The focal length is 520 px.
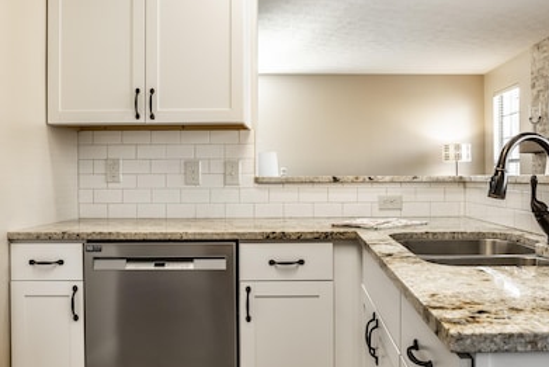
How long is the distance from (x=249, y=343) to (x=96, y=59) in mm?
1390

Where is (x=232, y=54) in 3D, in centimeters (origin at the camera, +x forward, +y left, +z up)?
(233, 18, 57)

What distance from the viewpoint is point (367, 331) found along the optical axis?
1655mm

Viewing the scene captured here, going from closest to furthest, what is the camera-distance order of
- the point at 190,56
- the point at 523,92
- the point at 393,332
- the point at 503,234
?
the point at 393,332, the point at 503,234, the point at 190,56, the point at 523,92

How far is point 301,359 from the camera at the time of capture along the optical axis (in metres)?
2.02

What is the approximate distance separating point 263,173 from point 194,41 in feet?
14.2

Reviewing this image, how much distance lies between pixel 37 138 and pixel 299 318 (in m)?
1.35

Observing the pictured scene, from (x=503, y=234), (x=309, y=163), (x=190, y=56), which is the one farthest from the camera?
(x=309, y=163)

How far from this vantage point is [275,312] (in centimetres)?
202

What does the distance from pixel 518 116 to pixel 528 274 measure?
281 inches

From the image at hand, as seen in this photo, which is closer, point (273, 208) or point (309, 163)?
point (273, 208)

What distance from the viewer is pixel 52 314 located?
209cm

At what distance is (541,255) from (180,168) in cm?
175

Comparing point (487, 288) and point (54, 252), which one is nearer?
point (487, 288)

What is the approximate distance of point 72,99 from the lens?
7.87 ft

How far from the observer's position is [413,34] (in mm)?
6295

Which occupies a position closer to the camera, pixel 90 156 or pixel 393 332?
pixel 393 332

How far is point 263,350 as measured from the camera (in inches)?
79.5

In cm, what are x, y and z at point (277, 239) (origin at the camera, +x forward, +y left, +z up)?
(201, -1, -21)

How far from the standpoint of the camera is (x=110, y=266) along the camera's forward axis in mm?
2050

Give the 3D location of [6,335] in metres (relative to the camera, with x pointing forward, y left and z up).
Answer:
(2.09, 1.01, -0.57)

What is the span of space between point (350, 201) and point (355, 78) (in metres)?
6.29

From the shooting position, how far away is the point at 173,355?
79.6 inches
